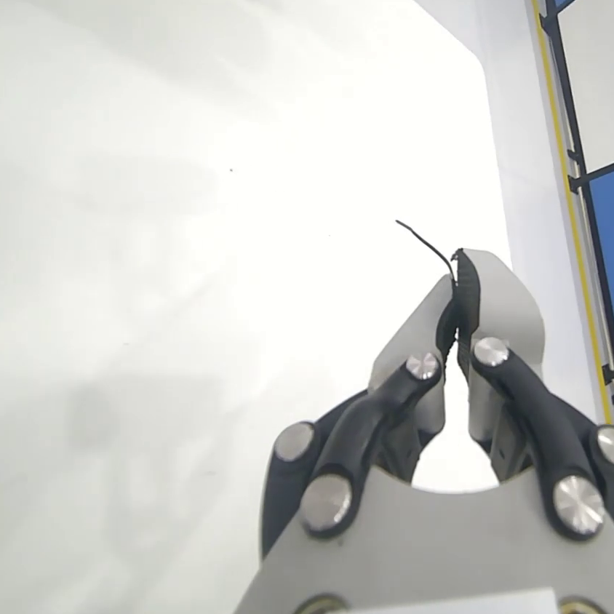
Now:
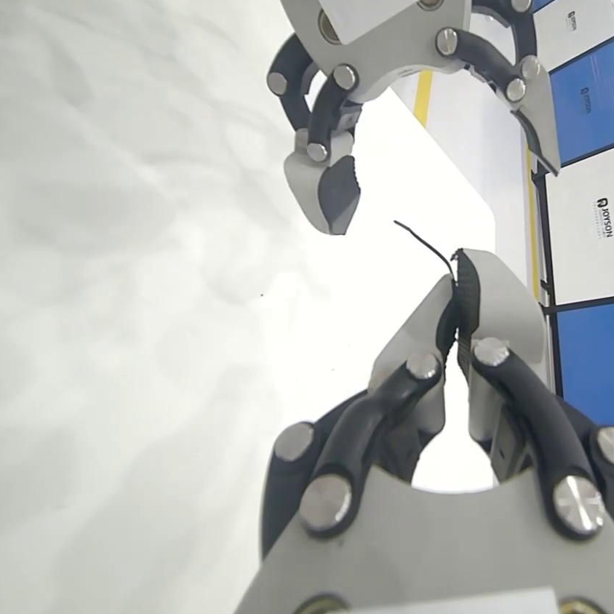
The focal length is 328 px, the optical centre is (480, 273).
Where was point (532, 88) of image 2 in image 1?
out of view
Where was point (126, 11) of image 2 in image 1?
out of view
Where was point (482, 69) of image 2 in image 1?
out of view
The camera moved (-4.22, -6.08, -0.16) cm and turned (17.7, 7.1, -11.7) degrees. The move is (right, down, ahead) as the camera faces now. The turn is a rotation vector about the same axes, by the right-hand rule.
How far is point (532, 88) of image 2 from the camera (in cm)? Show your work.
Match in image 1: out of view, so can't triangulate
Depth ≈ 14.0 cm
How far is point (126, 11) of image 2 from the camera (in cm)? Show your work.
Match in image 1: out of view, so can't triangulate
Depth ≈ 21.2 cm
